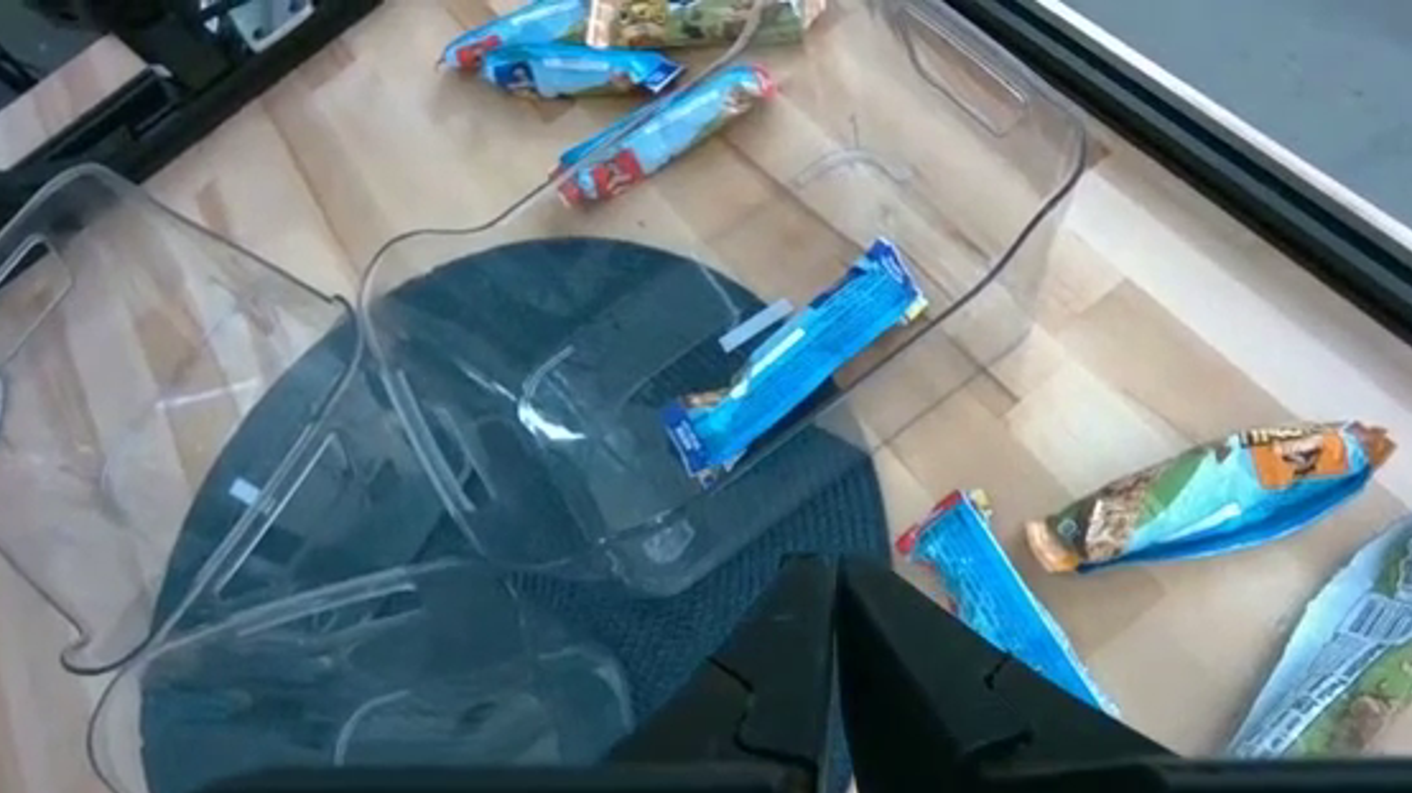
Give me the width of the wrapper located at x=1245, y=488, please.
About 1.6in.
